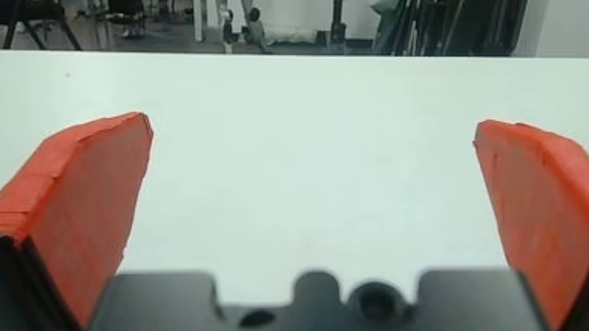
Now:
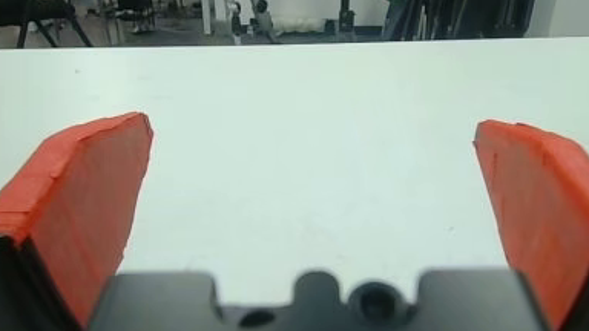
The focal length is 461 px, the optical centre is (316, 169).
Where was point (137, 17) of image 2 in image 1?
[127, 21]
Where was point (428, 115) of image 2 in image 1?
[425, 129]
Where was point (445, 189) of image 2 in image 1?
[443, 204]
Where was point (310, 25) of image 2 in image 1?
[302, 35]
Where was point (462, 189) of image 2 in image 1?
[460, 204]
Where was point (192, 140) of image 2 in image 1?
[186, 146]
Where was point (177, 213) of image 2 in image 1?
[170, 222]
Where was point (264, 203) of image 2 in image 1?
[260, 213]
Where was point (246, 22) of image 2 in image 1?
[237, 30]
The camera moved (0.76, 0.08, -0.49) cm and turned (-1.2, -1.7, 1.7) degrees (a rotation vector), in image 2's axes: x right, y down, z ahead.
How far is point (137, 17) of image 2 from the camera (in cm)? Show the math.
In image 1: (127, 21)
Lens distortion: small
Without the rotation = (127, 21) rotated by (1.2, 1.7, -1.7) degrees = (137, 18)
Parallax in y = 18 − 17 = 1 px, too small to triangulate
Depth by eye ≈ 342.1 cm
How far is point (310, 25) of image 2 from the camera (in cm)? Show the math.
In image 1: (302, 35)
Lens distortion: small
Without the rotation = (302, 35) rotated by (1.2, 1.7, -1.7) degrees = (312, 25)
Parallax in x = 312 − 310 = 2 px, too small to triangulate
Depth by eye ≈ 304.6 cm
